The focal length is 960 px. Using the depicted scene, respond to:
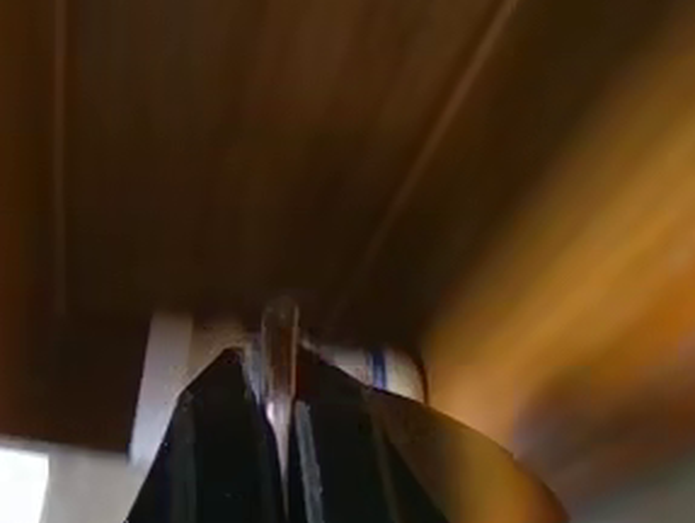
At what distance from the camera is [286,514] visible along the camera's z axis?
8.1cm

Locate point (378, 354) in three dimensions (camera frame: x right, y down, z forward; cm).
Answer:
(1.2, 3.9, 40.7)

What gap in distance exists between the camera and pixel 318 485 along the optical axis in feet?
0.27

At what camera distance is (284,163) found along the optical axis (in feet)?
1.48

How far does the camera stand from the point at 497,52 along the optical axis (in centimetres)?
36.9

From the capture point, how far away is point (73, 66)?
391 millimetres

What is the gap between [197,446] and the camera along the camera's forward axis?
3.36 inches

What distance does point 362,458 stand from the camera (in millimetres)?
84

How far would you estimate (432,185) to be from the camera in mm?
431

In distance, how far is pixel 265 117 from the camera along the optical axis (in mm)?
423
